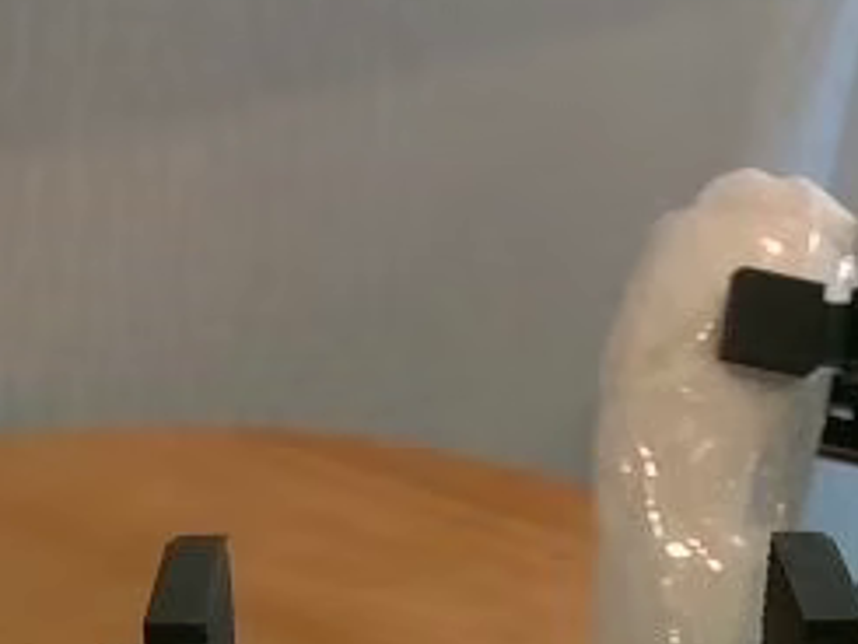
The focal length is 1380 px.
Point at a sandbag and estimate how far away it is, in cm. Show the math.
Location: (709, 502)
Edges: (598, 456), (804, 498)
Apparent size = √((804 − 598)² + (498 − 456)²) = 210 px
Actual size ≈ 4.1 cm
Distance from the camera = focal length × actual size ÷ apparent size = 1380 × 4.1 ÷ 210 = 26.9 cm
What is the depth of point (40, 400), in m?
0.66
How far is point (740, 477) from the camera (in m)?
0.27
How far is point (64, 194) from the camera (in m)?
0.63
